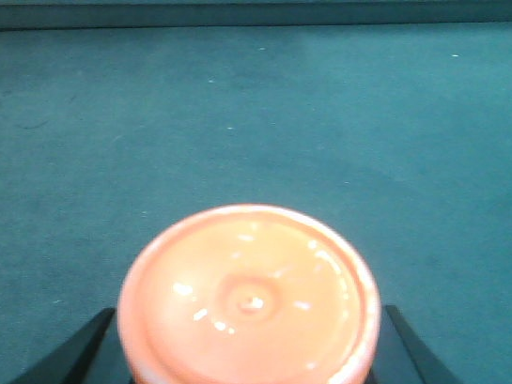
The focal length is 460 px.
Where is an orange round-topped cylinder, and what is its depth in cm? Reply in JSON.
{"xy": [249, 305], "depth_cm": 8.5}
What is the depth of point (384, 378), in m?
0.09
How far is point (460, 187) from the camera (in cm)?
53.8
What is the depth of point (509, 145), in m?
0.59
